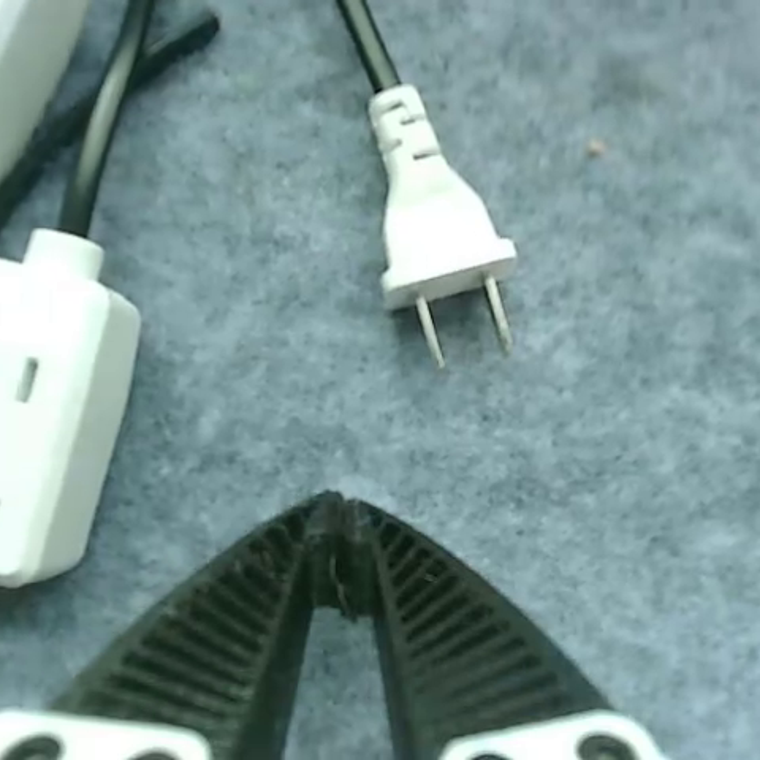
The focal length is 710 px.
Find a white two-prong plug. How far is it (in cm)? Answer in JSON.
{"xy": [445, 246], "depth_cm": 12.3}
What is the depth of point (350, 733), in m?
0.125
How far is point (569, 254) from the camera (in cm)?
13.5
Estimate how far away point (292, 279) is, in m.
0.134
